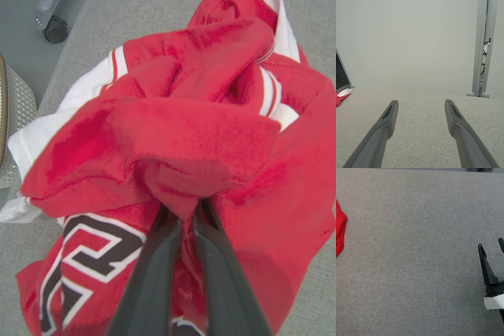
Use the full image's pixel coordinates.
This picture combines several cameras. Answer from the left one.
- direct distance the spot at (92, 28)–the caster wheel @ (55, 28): 488 millimetres
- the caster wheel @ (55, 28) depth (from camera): 621 millimetres
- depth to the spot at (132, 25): 224 millimetres
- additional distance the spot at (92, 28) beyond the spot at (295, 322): 89 millimetres
